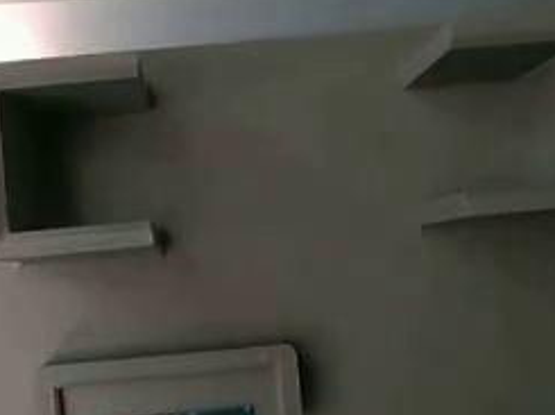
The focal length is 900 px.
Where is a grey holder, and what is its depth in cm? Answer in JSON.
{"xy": [538, 89], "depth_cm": 20.0}
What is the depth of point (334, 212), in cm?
21.1
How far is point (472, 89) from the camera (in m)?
0.21
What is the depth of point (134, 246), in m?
0.17
